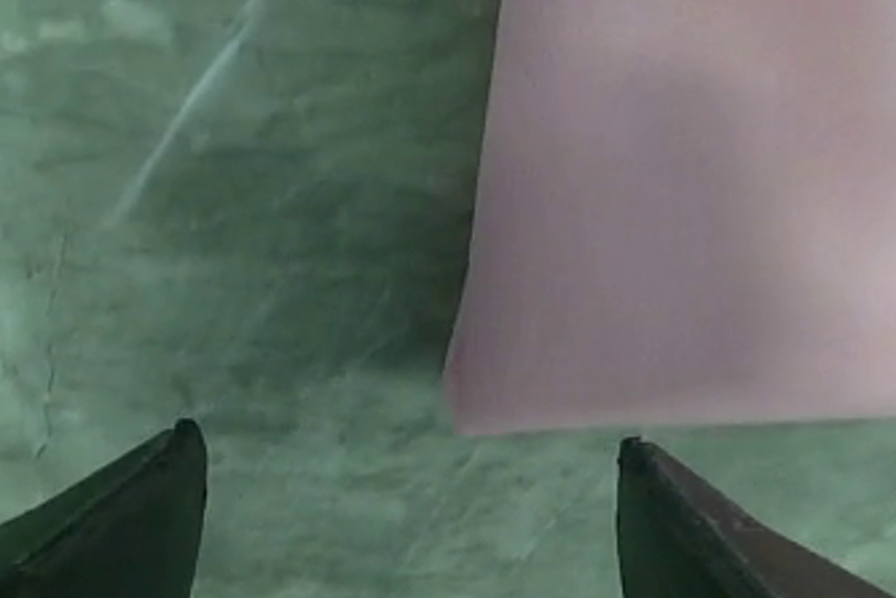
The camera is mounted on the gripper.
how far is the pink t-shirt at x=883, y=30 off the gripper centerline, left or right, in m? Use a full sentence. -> The lateral offset of the pink t-shirt at x=883, y=30 from the gripper fingertips is 0.068 meters to the right.
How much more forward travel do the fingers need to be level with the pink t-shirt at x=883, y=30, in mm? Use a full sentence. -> Looking down the gripper's axis, the fingertips are behind the pink t-shirt at x=883, y=30 by 49 millimeters.
